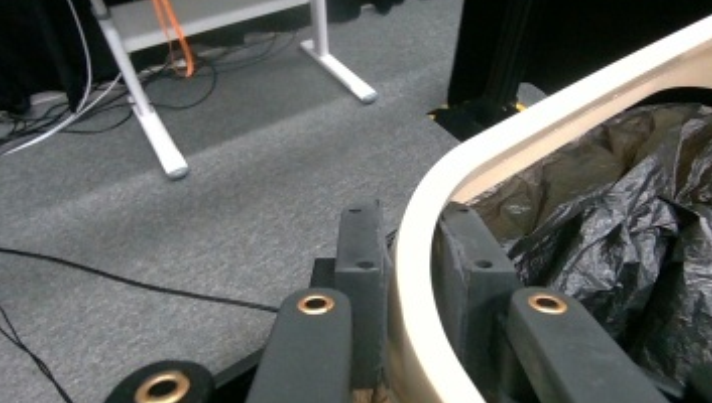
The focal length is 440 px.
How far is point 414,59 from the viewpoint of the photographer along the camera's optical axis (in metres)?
1.898

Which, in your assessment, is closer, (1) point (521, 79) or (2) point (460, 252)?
(2) point (460, 252)

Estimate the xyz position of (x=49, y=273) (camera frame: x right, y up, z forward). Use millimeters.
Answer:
(-825, -193, 1176)

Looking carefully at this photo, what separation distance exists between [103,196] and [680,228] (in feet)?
4.965

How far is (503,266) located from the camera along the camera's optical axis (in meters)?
0.080

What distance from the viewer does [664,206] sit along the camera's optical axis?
123 mm

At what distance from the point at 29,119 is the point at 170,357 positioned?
1146 millimetres

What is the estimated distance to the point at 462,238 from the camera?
90 millimetres

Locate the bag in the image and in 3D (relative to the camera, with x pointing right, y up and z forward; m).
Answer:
[660, 220], at (0.084, -0.005, 0.119)

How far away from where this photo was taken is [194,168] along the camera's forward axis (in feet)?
4.734

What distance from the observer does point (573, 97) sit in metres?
0.138

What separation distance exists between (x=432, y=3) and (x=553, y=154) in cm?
236.8

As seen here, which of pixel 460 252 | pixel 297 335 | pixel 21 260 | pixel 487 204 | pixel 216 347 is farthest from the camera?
pixel 21 260

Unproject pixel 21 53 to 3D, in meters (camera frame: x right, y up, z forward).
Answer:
(-1.159, 0.513, 1.533)

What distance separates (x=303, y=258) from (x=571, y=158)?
1.105 metres

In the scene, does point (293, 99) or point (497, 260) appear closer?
point (497, 260)

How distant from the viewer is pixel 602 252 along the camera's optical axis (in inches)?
4.29

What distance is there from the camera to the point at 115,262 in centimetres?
119.9
